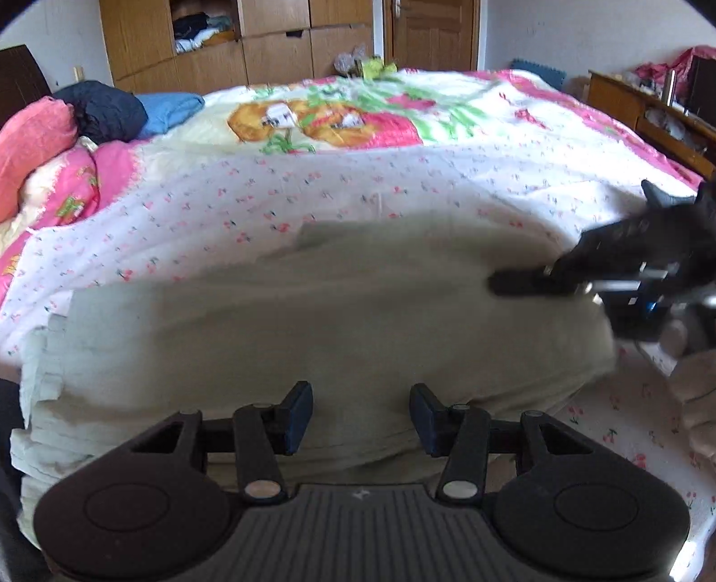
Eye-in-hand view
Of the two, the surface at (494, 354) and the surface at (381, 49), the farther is the surface at (381, 49).
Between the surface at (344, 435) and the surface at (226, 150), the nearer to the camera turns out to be the surface at (344, 435).
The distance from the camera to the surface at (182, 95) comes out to 67.5 centimetres.
